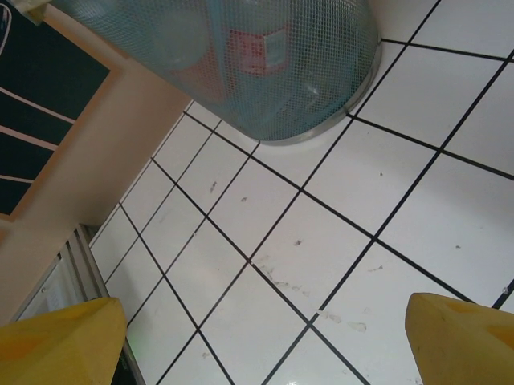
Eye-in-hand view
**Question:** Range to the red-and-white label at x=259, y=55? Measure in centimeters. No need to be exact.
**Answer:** 27

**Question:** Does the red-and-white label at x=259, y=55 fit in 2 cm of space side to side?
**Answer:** no

